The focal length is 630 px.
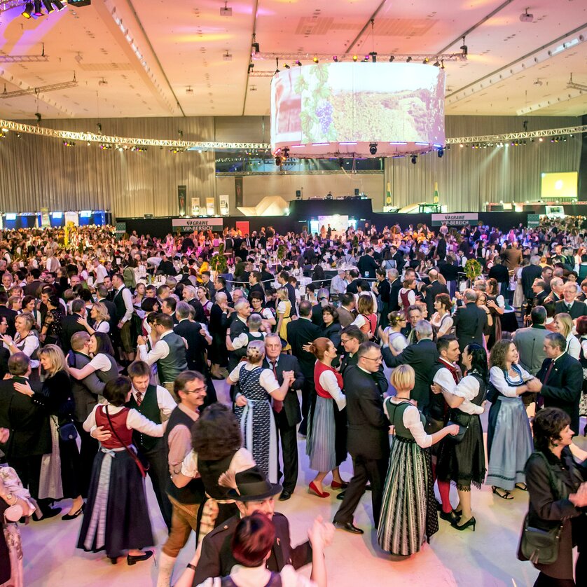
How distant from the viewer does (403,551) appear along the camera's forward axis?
11.7 ft

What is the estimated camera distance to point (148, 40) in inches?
601

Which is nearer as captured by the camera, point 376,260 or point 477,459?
point 477,459

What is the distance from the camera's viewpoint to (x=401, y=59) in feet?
59.8

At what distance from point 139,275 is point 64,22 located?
5.94 m

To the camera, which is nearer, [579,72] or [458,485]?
[458,485]

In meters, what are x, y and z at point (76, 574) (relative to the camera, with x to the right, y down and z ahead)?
(-1.26, 1.63, 3.63)

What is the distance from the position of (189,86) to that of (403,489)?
20316mm

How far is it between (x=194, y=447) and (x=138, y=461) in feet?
3.31

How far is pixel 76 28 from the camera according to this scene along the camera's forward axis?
13531mm

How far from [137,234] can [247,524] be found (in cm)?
2197

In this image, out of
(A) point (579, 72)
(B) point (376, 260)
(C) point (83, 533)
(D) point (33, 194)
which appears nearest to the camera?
(C) point (83, 533)

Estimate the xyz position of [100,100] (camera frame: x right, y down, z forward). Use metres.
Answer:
(-7.39, -7.39, 23.97)

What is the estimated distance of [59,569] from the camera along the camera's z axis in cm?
369

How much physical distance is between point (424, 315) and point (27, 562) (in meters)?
3.63

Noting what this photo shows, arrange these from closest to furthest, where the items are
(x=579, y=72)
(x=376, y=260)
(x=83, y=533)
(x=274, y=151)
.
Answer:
1. (x=83, y=533)
2. (x=376, y=260)
3. (x=274, y=151)
4. (x=579, y=72)

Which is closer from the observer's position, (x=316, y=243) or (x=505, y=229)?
(x=316, y=243)

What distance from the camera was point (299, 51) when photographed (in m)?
17.0

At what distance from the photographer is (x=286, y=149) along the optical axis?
15.7 m

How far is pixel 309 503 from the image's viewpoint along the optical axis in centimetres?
450

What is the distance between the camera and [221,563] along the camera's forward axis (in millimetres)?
2092

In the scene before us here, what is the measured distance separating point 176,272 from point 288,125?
4908 millimetres

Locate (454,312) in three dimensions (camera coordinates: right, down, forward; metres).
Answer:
(1.76, 0.21, 6.82)
